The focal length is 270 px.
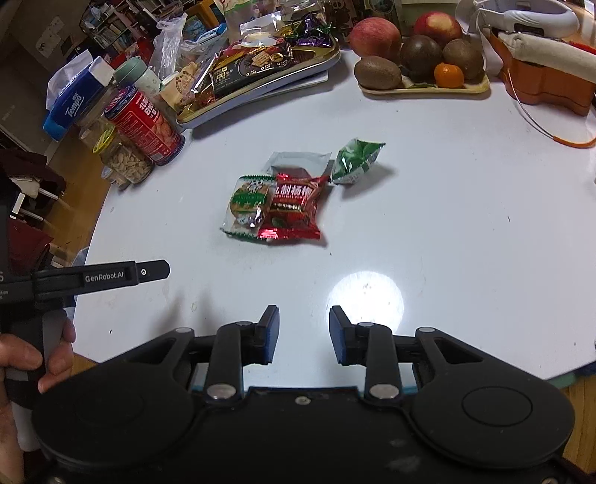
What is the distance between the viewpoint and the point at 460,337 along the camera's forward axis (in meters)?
0.193

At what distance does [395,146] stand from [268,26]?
331mm

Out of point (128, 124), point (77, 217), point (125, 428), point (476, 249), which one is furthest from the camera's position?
point (77, 217)

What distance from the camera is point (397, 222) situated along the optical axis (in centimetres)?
25.6

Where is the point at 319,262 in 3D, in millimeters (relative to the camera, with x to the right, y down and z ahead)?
(14, 19, 268)

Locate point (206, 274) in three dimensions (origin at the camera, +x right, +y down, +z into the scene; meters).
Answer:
(-0.115, 0.037, 0.313)

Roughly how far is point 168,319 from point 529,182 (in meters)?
0.445

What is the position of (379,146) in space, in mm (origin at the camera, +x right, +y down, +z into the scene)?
(73, -94, 251)

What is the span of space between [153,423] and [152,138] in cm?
48.3

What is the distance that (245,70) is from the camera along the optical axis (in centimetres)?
35.9

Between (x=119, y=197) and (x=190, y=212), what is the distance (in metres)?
0.263

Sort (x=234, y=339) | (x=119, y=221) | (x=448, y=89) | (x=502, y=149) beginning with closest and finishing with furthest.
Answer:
1. (x=234, y=339)
2. (x=502, y=149)
3. (x=448, y=89)
4. (x=119, y=221)

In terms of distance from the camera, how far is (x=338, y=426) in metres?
0.046

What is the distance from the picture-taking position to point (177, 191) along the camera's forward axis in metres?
0.405

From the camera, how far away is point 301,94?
1.296 ft

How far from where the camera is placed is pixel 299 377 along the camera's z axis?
22.9cm

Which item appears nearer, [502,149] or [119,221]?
[502,149]

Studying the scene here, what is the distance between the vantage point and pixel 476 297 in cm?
20.1

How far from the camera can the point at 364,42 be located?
1.037 ft

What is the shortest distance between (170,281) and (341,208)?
23.4cm

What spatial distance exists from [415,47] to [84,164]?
103.01 inches

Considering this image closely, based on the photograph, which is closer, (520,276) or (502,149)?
(520,276)

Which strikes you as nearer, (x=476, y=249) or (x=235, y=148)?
(x=476, y=249)
